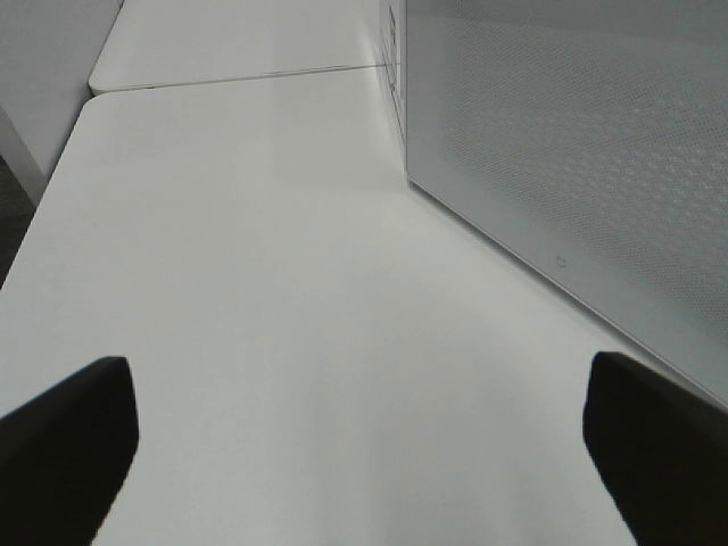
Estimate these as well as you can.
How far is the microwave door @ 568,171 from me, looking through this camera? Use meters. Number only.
0.362

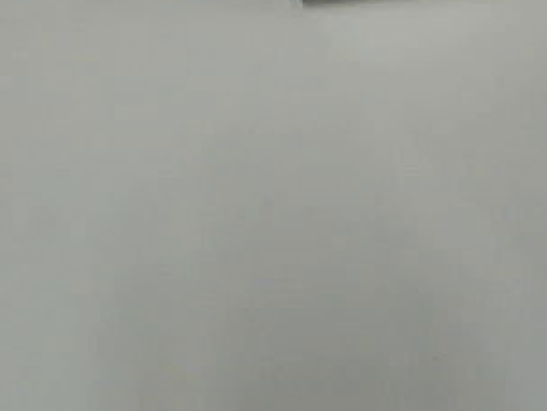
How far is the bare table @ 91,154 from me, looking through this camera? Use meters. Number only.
0.455

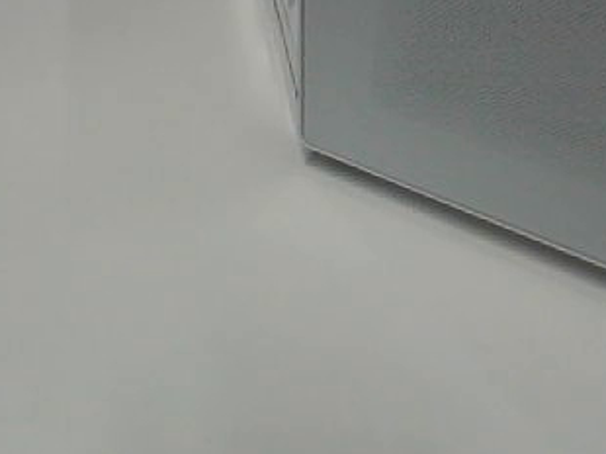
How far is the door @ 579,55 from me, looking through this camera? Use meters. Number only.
0.370

